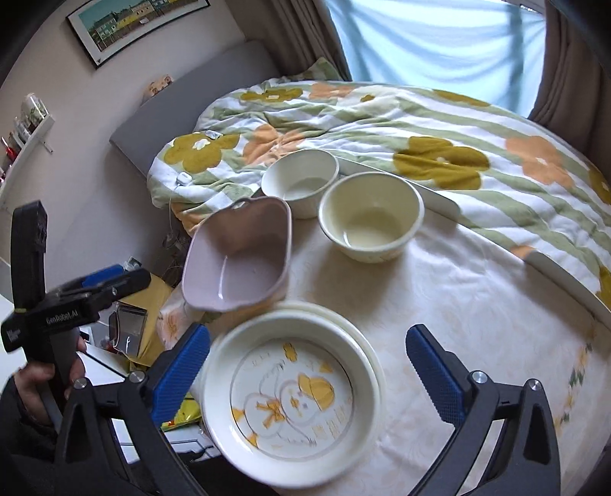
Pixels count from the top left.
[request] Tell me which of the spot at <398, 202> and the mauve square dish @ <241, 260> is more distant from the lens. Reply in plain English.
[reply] For the spot at <398, 202> versus the mauve square dish @ <241, 260>, the deeper object is the mauve square dish @ <241, 260>.
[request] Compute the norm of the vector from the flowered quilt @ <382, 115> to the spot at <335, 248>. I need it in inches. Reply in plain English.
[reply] As the crow flies, the flowered quilt @ <382, 115> to the spot at <335, 248> is 27.5 inches.
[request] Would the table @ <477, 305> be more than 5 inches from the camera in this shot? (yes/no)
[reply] Yes
